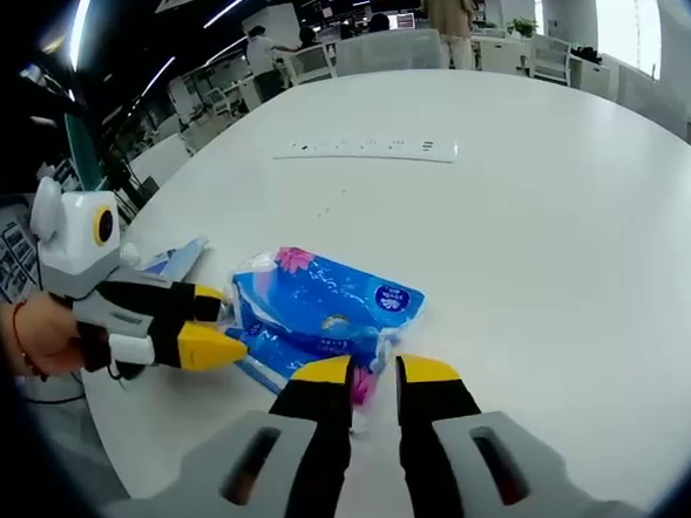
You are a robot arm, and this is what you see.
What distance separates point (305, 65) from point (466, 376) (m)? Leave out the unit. 3.038
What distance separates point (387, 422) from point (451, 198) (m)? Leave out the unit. 0.201
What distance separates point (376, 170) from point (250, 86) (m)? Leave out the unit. 4.136
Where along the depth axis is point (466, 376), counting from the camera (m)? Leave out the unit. 0.127
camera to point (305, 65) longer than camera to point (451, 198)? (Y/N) Y
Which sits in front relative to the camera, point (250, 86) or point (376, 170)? point (376, 170)
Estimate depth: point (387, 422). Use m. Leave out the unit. 0.125
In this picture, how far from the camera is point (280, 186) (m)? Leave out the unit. 0.316
